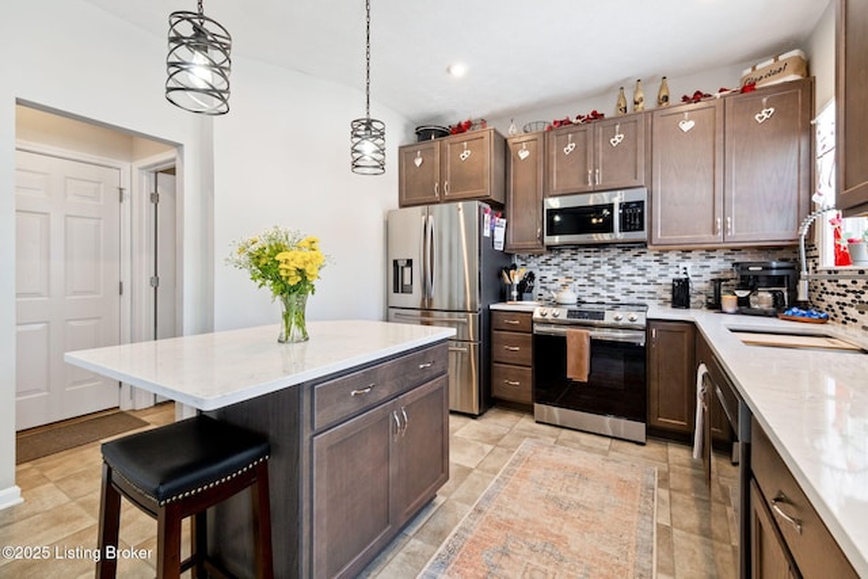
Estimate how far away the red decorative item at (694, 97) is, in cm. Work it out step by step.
Opposite edges: (682, 102), (710, 93)
Real size ~ 21.3 cm
Apparent size = sqrt((710 - 682)**2 + (102 - 93)**2) = 29 px
Focal length ~ 390 px
Depth = focal length * real size / apparent size = 390 * 21.3 / 29 = 286.4 cm
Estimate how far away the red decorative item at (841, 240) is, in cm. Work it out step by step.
Opposite edges: (834, 213), (843, 266)
Real size ~ 30.9 cm
Apparent size = sqrt((843 - 834)**2 + (266 - 213)**2) = 54 px
Depth = focal length * real size / apparent size = 390 * 30.9 / 54 = 223.2 cm
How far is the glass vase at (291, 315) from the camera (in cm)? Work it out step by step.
Opposite edges: (292, 294), (293, 343)
Real size ~ 21.3 cm
Apparent size = sqrt((293 - 292)**2 + (343 - 294)**2) = 49 px
Depth = focal length * real size / apparent size = 390 * 21.3 / 49 = 169.5 cm
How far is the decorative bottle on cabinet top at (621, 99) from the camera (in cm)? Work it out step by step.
Opposite edges: (622, 86), (620, 115)
Real size ~ 23.9 cm
Apparent size = sqrt((622 - 620)**2 + (115 - 86)**2) = 29 px
Depth = focal length * real size / apparent size = 390 * 23.9 / 29 = 321.4 cm
